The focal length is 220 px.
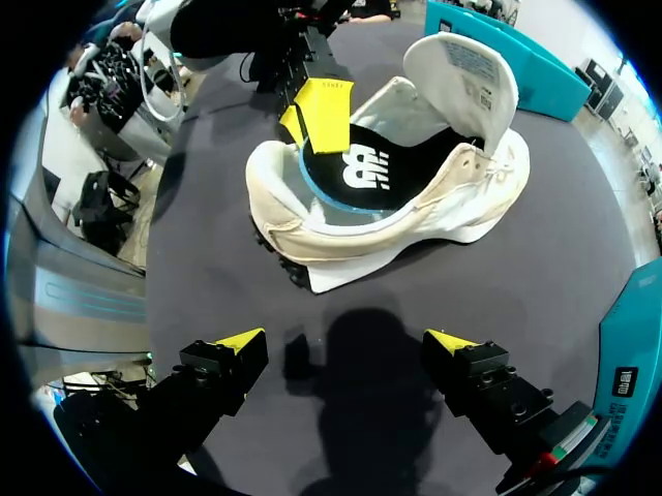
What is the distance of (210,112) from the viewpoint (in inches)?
11.95

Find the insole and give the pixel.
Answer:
(363, 172)

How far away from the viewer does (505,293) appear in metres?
0.173

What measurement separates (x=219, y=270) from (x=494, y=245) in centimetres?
29.3

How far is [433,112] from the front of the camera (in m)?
0.127

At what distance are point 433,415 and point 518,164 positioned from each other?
0.808 feet

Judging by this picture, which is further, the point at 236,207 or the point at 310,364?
the point at 236,207

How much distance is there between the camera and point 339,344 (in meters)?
0.178

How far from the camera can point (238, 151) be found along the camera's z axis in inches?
9.98

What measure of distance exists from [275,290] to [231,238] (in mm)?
82

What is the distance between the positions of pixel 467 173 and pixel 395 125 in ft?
0.227

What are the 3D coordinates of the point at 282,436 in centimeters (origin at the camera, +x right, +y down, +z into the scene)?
(-6.2, 18.3, 15.4)

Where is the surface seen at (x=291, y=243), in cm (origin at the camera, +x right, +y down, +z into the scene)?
(-3.0, -0.6, 12.0)

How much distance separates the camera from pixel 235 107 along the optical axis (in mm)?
292

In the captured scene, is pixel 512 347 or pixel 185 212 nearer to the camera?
pixel 512 347

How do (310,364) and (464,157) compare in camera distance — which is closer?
(464,157)

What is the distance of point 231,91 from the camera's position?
1.046ft

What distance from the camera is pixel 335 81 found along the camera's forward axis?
0.265 ft
